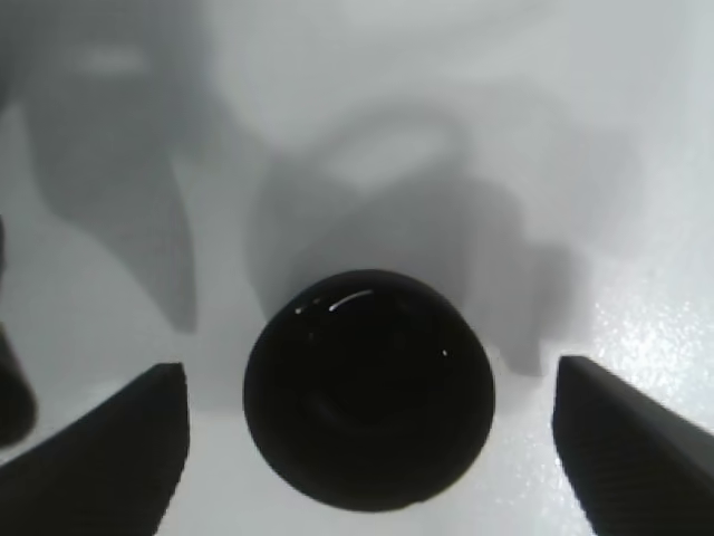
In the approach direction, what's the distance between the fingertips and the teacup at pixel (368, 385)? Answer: 0.031 meters
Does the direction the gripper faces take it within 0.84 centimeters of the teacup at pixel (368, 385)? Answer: no
